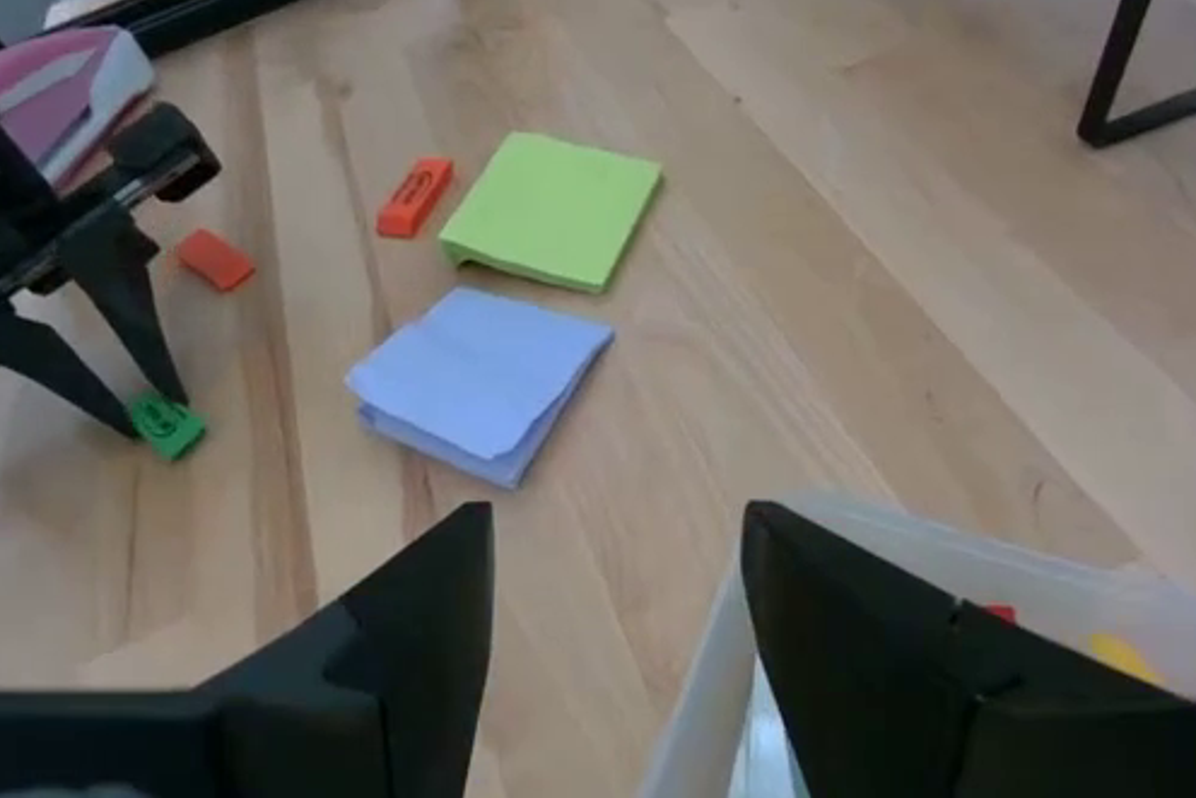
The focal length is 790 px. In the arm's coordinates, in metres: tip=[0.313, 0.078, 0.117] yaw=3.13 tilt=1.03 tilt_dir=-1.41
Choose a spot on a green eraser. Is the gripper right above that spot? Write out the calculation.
Green eraser: pixel (169, 425)
Going straight down, the gripper lands at: (708, 737)
Error right in the picture ≈ -0.206 m
Error up in the picture ≈ 0.135 m
Picture right, in the arm's axes = (cos(yaw), sin(yaw)) = (cos(3.13), sin(3.13)) = (-1.000, 0.012)
Picture up, in the arm's axes = (-sin(yaw), cos(yaw)) = (-0.012, -1.000)
Move = error right · picture right + error up · picture up = -0.206 · (-1.000, 0.012) + 0.135 · (-0.012, -1.000) = (0.204, -0.137) m
Target = tip + move = (0.313, 0.078) + (0.204, -0.137) = (0.517, -0.059) m
Length of the move = √(0.204² + (-0.137)²) = 0.246 m
Lined up (within 0.02 m)? 0.246 ≥ 0.02, so no
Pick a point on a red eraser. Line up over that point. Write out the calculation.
Red eraser: pixel (406, 210)
Going straight down, the gripper lands at: (708, 737)
Error right in the picture ≈ -0.112 m
Error up in the picture ≈ 0.241 m
Picture right, in the arm's axes = (cos(yaw), sin(yaw)) = (cos(3.13), sin(3.13)) = (-1.000, 0.012)
Picture up, in the arm's axes = (-sin(yaw), cos(yaw)) = (-0.012, -1.000)
Move = error right · picture right + error up · picture up = -0.112 · (-1.000, 0.012) + 0.241 · (-0.012, -1.000) = (0.109, -0.242) m
Target = tip + move = (0.313, 0.078) + (0.109, -0.242) = (0.422, -0.164) m
Length of the move = √(0.109² + (-0.242)²) = 0.265 m
Lined up already (within 0.02 m)? 0.265 ≥ 0.02, so no
